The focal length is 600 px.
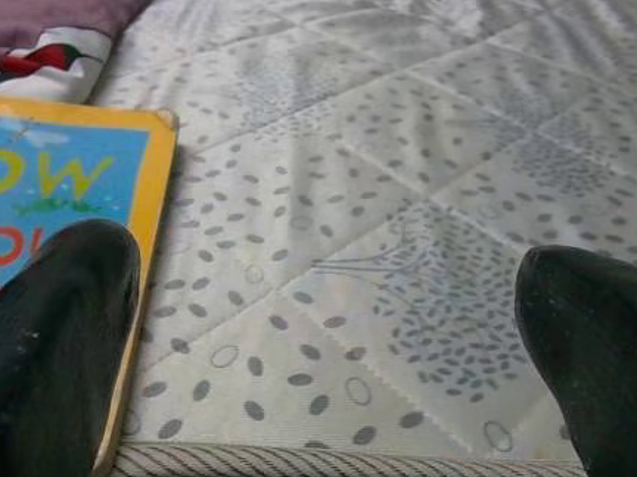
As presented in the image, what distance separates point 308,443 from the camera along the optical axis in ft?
0.653

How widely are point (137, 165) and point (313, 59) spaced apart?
6.94 inches

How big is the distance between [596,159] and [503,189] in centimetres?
6.9

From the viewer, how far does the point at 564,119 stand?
0.370 m

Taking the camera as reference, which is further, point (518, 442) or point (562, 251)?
point (518, 442)

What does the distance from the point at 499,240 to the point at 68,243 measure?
0.753 ft

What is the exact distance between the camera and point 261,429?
0.661ft

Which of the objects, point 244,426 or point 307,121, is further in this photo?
point 307,121

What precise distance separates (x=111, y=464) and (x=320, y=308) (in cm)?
9.6

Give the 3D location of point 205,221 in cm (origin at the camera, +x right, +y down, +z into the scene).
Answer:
(-5.2, -0.8, 27.4)

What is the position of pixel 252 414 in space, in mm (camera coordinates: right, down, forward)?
(-22, 60, 205)

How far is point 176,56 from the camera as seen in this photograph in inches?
15.46

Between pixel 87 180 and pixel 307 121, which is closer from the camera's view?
pixel 87 180

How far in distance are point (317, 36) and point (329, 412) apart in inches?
12.12

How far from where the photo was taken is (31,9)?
13.94 inches

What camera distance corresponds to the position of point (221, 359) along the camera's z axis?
21.9 centimetres

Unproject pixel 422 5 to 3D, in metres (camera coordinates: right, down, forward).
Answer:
(0.086, -0.194, 0.497)

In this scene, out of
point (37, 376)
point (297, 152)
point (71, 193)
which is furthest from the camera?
point (297, 152)

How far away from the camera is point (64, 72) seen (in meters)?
0.311

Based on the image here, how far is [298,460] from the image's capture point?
19.4 centimetres

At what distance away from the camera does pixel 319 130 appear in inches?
13.35

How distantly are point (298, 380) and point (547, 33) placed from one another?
0.382 meters

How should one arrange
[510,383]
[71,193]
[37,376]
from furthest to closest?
[71,193]
[510,383]
[37,376]
